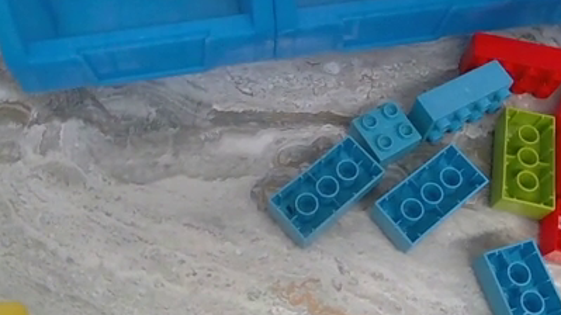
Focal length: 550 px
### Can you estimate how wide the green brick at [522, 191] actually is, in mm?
Around 37 mm across.

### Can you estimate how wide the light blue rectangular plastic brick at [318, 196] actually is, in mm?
Around 32 mm across.

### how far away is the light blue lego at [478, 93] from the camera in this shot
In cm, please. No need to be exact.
Roughly 34 cm.

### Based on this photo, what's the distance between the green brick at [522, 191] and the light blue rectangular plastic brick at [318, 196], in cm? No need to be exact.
Around 12 cm, point to point.

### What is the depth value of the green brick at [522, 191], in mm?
About 326 mm from the camera.

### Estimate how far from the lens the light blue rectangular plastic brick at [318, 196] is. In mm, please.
317 mm.

